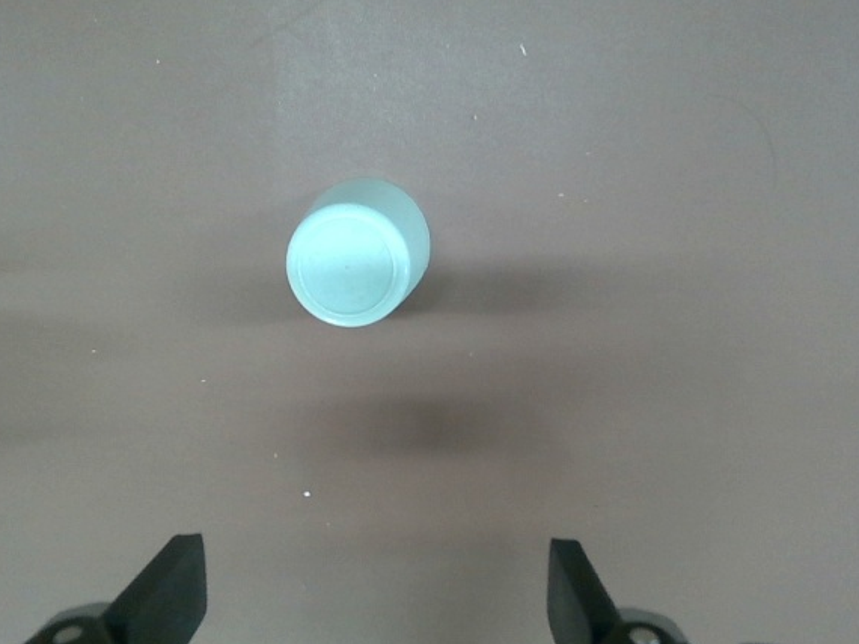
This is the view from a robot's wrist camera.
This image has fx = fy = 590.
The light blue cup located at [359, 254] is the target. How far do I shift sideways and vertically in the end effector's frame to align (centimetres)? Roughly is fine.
You'd move 2 centimetres left and 9 centimetres up.
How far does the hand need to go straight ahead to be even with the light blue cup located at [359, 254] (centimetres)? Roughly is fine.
11 centimetres or so.
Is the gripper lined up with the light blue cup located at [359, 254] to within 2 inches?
no
